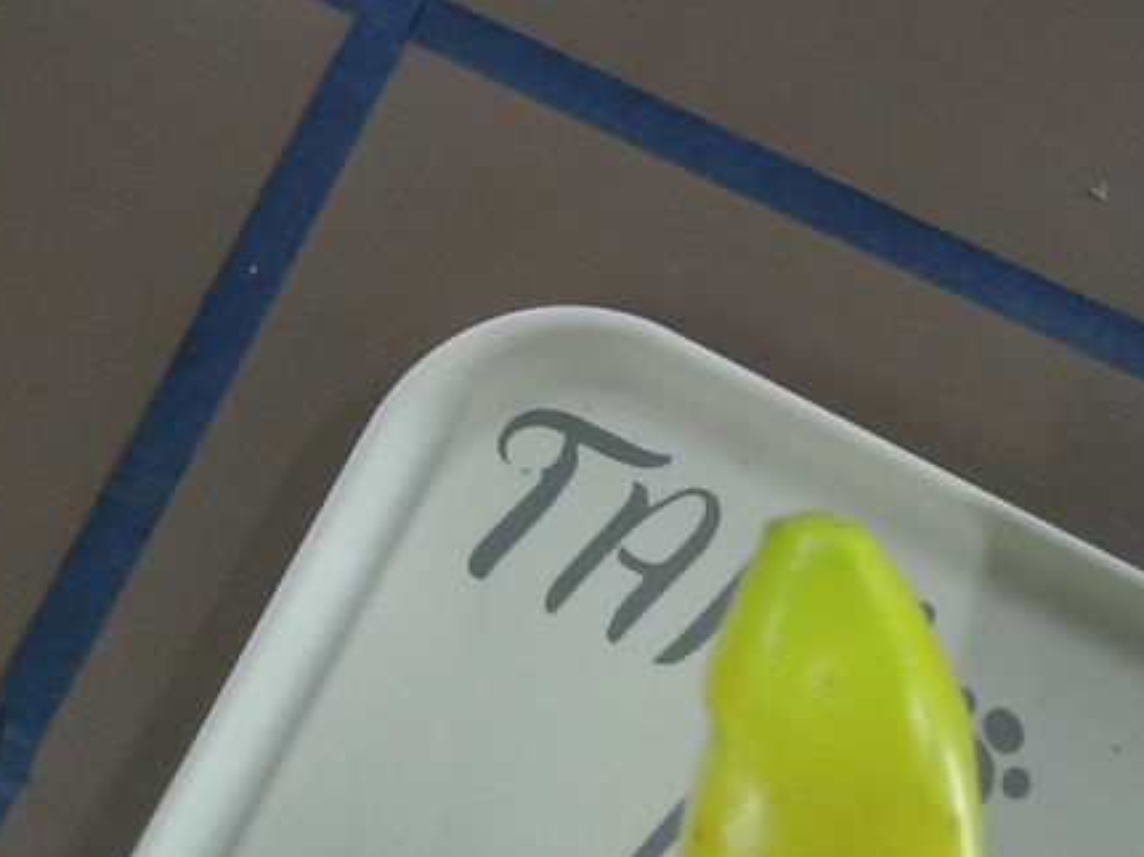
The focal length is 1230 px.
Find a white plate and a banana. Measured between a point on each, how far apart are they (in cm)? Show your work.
White plate: at (418, 805), depth ~ 19.2 cm
Banana: at (829, 850), depth ~ 12.3 cm
Offset in the image plane ~ 6.1 cm
Depth offset = 19.2 - 12.3 = 6.9 cm
Total distance = sqrt(offset in the image plane**2 + depth offset**2) = sqrt(6.1**2 + 6.9**2) = 9.2 cm
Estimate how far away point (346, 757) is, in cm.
19.2
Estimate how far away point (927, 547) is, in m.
0.208
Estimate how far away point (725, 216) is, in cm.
21.5
